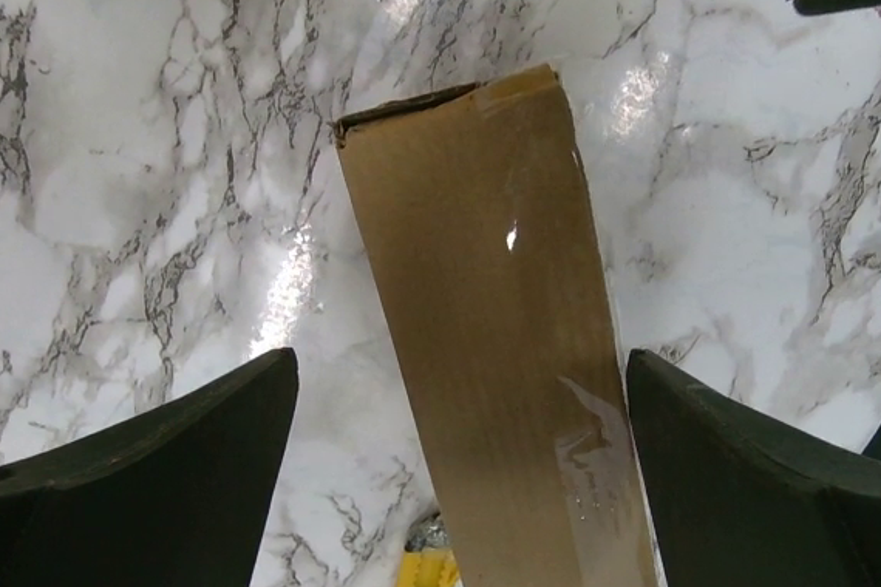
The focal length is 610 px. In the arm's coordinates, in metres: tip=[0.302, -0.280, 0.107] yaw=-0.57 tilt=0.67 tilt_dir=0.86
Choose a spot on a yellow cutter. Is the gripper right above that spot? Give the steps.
Yellow cutter: pixel (427, 572)
Spot straight below the gripper: (458, 363)
Gap right in the image: about -0.010 m
Gap up in the image: about -0.124 m
Image right, in the arm's axes = (cos(yaw), sin(yaw)) = (cos(-0.57), sin(-0.57)) = (0.842, -0.540)
Image up, in the arm's axes = (-sin(yaw), cos(yaw)) = (0.540, 0.842)
Move = gap right * image right + gap up * image up = -0.010 * (0.842, -0.540) + (-0.124) * (0.540, 0.842) = (-0.075, -0.099) m
Target = tip + move = (0.302, -0.280) + (-0.075, -0.099) = (0.227, -0.379) m
Length of the move = sqrt((-0.075)^2 + (-0.099)^2) = 0.124 m
Lined up (within 0.02 m)? 0.124 >= 0.02, so no
